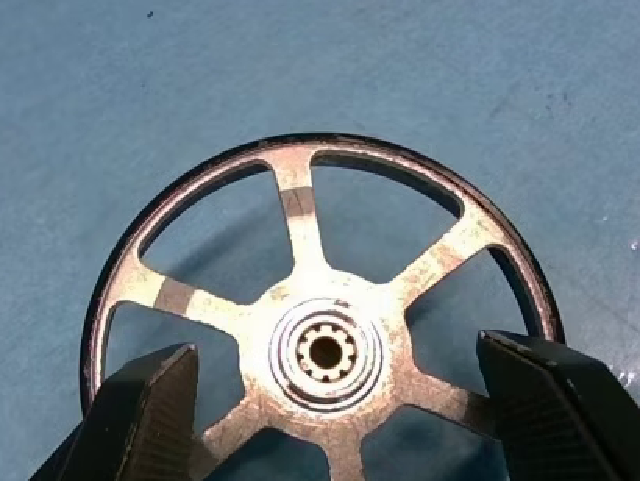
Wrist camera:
Input: Seen from the camera, which is farther off, the point at (523, 434) or the point at (568, 171)?
Output: point at (568, 171)
Input: For this image, determine the depth of the point at (464, 245). (in inches) A rough figure will do. Just the number.
Output: 5
Input: Which is closer to the camera if you compare the point at (481, 149) and the point at (256, 319)?
Output: point at (256, 319)
Input: Say how far the point at (568, 171) is from the point at (256, 319). (in inches) A rough figure will do. Just the number.
Output: 4
